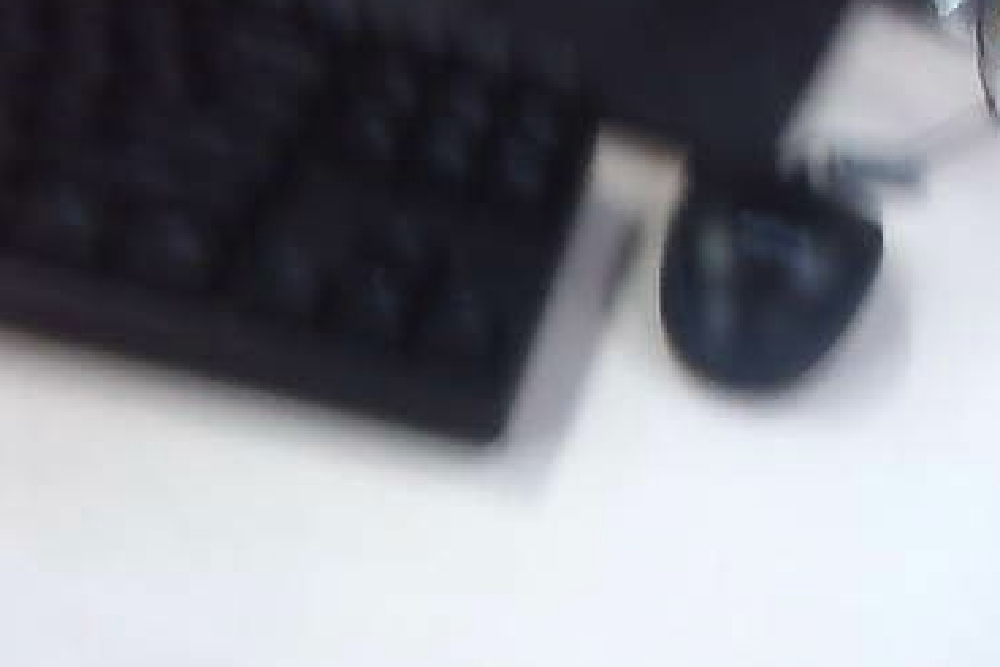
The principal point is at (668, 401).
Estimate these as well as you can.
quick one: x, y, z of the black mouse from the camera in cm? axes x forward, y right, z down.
(32.7, 2.7, -3.8)
